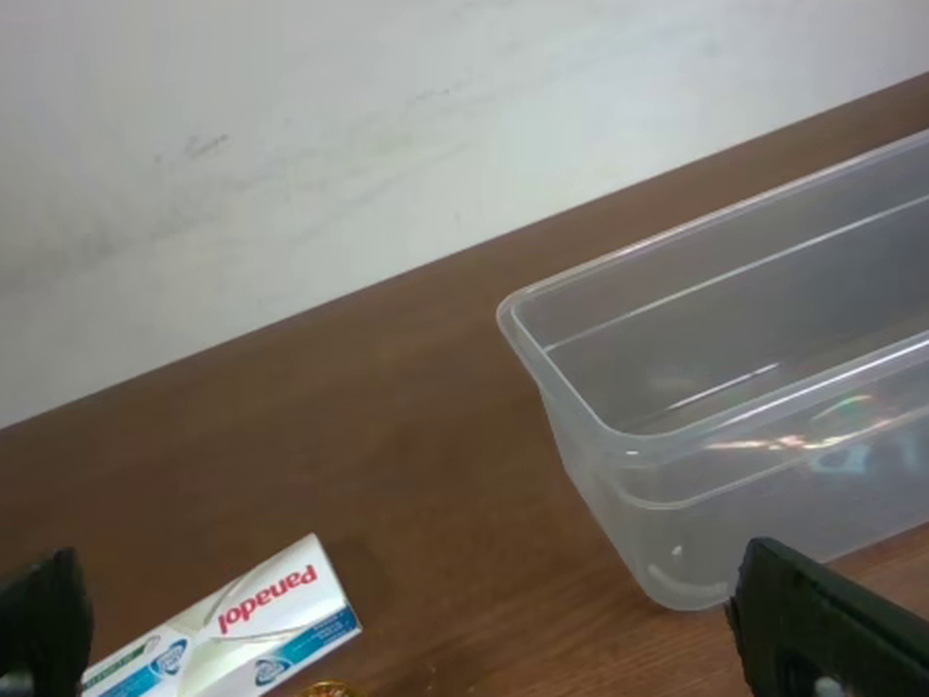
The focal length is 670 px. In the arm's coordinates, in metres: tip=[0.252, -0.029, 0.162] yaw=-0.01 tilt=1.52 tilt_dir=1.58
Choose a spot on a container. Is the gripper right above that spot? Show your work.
Container: pixel (802, 361)
Spot straight below the gripper: below the image
Offset right in the image: about 0.164 m
Offset up in the image: about 0.241 m
Image right, in the arm's axes = (cos(yaw), sin(yaw)) = (cos(-0.01), sin(-0.01)) = (1.000, -0.010)
Image up, in the arm's axes = (-sin(yaw), cos(yaw)) = (0.010, 1.000)
Move = offset right * image right + offset up * image up = 0.164 * (1.000, -0.010) + 0.241 * (0.010, 1.000) = (0.166, 0.239) m
Target = tip + move = (0.252, -0.029) + (0.166, 0.239) = (0.418, 0.210) m
Distance to move = sqrt(0.166^2 + 0.239^2) = 0.291 m
Lined up (within 0.02 m)? 0.291 >= 0.02, so no
